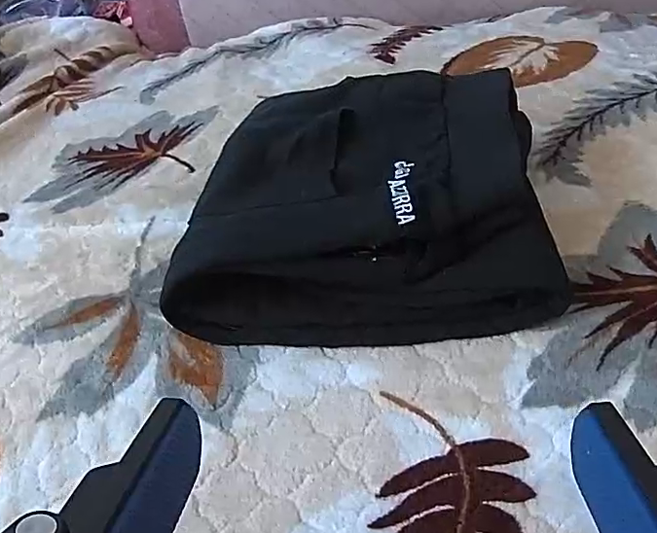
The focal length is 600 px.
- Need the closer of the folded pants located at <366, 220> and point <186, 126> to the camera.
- The folded pants located at <366, 220>.
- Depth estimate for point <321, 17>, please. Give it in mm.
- ~607 mm.
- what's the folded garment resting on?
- The folded garment is lying on a fuzzy, cream-colored blanket.
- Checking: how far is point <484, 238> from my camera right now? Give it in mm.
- ~271 mm.
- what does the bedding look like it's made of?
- Soft, plush fleece-like fabric
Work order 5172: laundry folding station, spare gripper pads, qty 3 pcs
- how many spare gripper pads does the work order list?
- The work order lists 3 pcs of spare gripper pads.
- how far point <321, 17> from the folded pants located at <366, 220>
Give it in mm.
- ~419 mm.
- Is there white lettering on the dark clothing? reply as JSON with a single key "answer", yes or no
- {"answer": "yes"}
